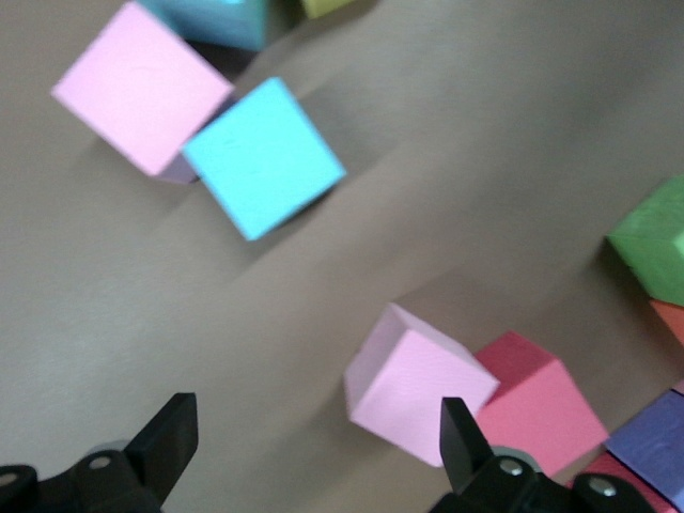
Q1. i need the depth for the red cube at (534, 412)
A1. About 9 inches.

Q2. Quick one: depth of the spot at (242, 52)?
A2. About 10 inches.

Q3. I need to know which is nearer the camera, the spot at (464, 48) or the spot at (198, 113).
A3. The spot at (198, 113).

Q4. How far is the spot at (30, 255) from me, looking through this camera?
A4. About 11 inches.

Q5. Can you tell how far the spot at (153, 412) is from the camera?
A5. About 11 inches.

